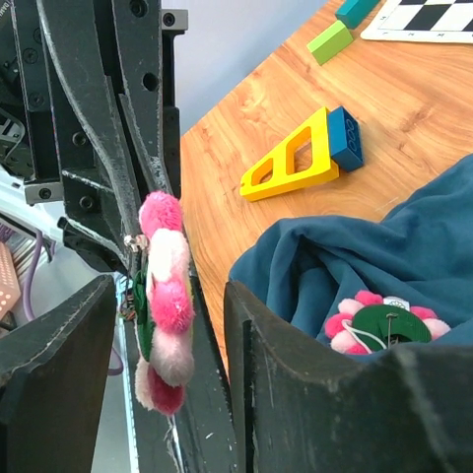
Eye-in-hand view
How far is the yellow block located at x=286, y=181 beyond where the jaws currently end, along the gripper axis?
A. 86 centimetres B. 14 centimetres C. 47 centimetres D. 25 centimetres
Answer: D
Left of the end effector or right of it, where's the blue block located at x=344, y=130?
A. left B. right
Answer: B
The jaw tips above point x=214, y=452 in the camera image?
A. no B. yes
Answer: B
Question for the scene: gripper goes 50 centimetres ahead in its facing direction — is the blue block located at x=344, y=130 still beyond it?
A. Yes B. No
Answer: B
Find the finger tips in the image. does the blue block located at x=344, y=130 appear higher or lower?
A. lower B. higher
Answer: B
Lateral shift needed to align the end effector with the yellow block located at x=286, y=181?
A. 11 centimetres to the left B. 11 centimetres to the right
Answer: B
